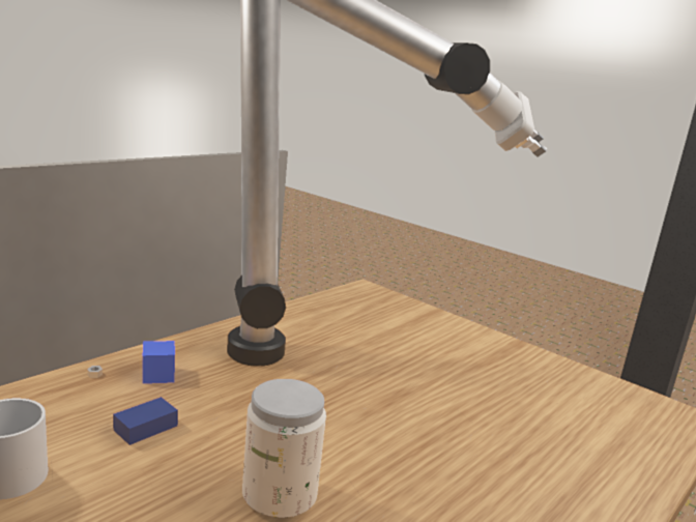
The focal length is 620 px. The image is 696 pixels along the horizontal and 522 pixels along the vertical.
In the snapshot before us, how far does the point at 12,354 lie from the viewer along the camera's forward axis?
118.1cm

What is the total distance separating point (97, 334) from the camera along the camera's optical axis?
1.314m

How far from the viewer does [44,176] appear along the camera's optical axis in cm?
113.2

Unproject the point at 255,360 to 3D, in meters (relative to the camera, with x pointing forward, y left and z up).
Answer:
(1.010, 0.151, -0.163)

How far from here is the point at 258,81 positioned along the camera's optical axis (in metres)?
0.889

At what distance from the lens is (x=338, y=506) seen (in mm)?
723

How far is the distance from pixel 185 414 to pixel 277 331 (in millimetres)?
251

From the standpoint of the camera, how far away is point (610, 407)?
1027 millimetres

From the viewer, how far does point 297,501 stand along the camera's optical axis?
0.687 m

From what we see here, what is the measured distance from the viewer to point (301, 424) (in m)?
0.659

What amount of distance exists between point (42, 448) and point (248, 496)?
238 mm

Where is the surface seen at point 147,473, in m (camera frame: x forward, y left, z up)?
(0.735, 0.240, -0.254)

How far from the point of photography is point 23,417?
2.360 feet

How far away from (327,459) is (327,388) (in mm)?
179

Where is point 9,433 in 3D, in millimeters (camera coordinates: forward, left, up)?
(722, 401, -205)

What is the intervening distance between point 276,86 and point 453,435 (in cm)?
56.2
